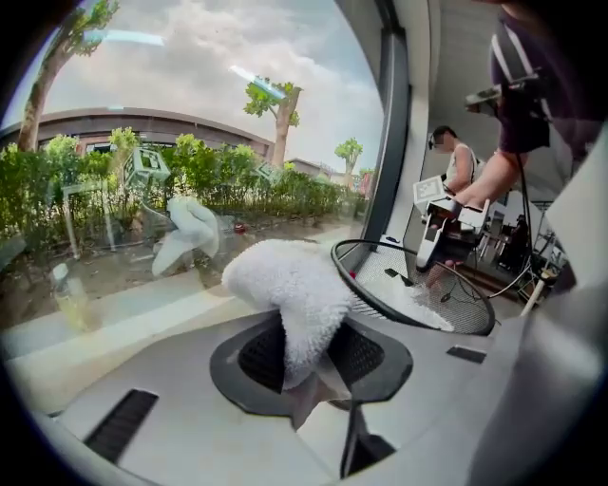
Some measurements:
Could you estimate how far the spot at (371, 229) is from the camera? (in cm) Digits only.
90.8

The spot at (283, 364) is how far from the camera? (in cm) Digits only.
8.8

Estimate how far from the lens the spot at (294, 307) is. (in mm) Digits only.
81

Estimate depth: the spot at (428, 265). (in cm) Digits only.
21.6

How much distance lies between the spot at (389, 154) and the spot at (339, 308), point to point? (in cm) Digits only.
105.6

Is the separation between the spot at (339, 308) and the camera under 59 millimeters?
no

